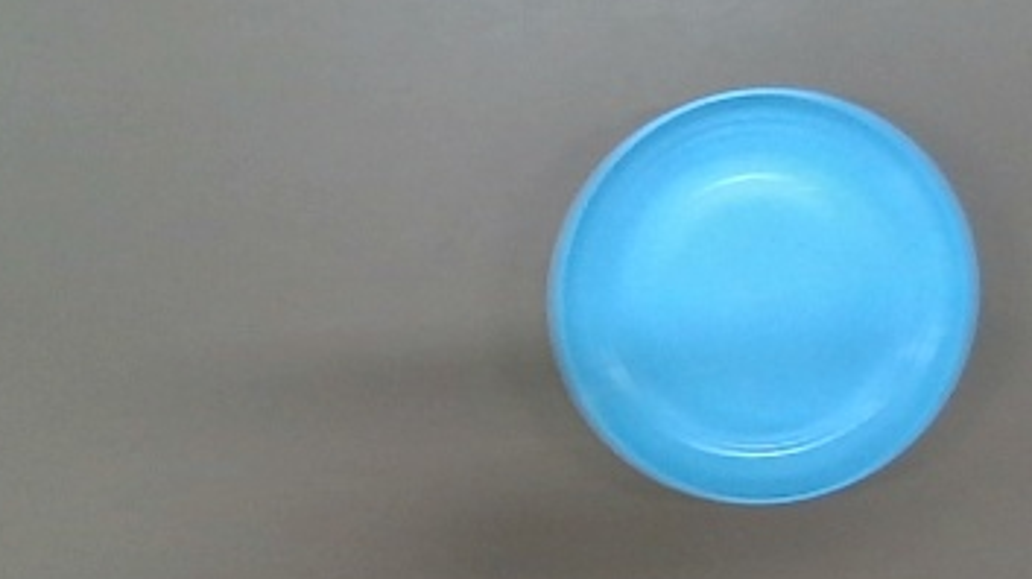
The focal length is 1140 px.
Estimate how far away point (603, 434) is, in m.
0.546
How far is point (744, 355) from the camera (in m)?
0.556
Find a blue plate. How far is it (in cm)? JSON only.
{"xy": [764, 293], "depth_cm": 54.9}
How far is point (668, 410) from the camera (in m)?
0.561
